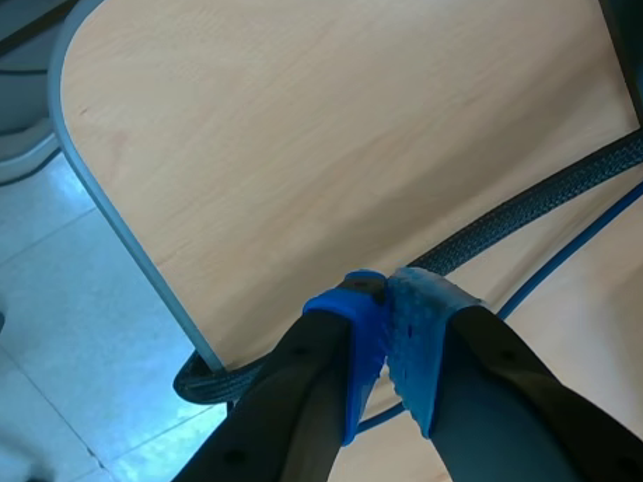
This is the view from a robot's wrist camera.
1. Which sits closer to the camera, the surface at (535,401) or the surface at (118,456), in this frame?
surface at (535,401)
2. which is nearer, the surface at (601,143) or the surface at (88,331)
surface at (601,143)
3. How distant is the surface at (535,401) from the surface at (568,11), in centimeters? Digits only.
23
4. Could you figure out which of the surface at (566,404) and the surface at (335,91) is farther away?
surface at (335,91)
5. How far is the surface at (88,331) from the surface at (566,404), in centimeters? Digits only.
110
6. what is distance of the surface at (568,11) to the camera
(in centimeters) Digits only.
25
